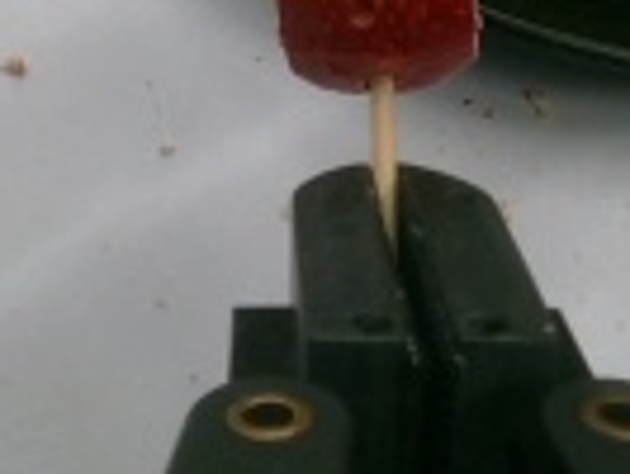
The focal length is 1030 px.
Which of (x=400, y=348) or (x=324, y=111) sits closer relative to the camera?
(x=400, y=348)

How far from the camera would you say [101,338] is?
0.509 feet

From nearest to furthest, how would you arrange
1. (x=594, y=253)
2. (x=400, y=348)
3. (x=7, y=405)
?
(x=400, y=348)
(x=7, y=405)
(x=594, y=253)

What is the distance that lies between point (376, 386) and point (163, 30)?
128 mm

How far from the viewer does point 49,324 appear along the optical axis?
15.5 centimetres

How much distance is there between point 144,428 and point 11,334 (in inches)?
0.98

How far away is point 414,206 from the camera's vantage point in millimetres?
97

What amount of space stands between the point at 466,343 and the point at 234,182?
0.103 m

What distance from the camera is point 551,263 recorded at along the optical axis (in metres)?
0.177

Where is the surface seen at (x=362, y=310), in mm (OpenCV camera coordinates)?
(4, 6, 82)

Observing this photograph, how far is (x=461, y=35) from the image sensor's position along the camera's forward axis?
0.309 ft

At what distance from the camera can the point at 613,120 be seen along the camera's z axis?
0.198m

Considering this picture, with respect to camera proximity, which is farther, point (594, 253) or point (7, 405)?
point (594, 253)

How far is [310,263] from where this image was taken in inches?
3.50

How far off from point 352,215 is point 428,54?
0.016m

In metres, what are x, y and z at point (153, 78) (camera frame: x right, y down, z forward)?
(-0.029, -0.029, 0.186)

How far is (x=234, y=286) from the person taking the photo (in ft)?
0.537
